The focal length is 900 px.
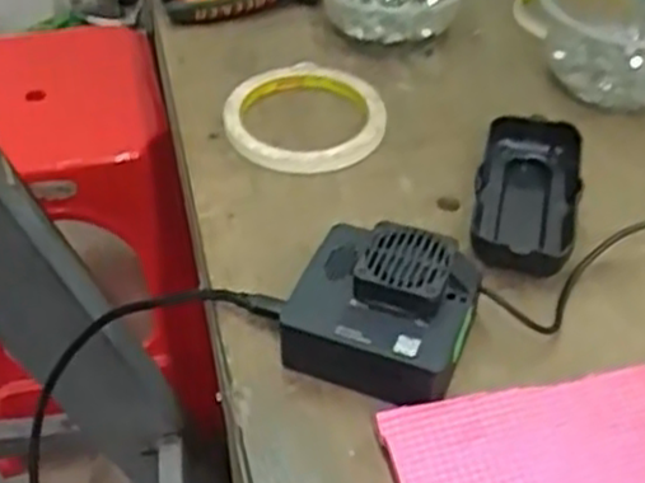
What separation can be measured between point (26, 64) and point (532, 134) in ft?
2.103

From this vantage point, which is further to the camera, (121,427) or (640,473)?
(121,427)

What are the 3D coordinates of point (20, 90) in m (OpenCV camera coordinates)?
(-0.328, -0.164, 0.965)

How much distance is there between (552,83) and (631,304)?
0.606 feet

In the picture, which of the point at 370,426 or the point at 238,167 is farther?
the point at 238,167

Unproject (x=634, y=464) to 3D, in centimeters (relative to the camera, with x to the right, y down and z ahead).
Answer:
(12.7, 9.1, 37.0)

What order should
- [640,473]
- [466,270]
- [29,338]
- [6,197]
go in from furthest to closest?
[29,338], [6,197], [466,270], [640,473]

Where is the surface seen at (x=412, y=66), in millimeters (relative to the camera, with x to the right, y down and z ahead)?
(60, -115, 593)

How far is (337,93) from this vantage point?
0.558m

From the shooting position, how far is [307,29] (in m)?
0.618

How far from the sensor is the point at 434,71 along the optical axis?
1.947ft

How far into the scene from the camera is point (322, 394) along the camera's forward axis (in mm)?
407

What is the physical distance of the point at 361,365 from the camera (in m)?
0.392

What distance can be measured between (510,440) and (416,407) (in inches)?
1.62

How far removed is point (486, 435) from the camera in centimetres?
37.7

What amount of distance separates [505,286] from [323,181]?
0.408 feet

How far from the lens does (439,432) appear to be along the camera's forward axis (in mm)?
376

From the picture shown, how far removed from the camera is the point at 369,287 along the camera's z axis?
15.71 inches

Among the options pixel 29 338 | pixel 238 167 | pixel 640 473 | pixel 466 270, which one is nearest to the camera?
pixel 640 473

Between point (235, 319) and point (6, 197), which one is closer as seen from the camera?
point (235, 319)

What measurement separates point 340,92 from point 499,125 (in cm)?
10.4

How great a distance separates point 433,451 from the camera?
0.370 metres

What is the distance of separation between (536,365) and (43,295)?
0.513m
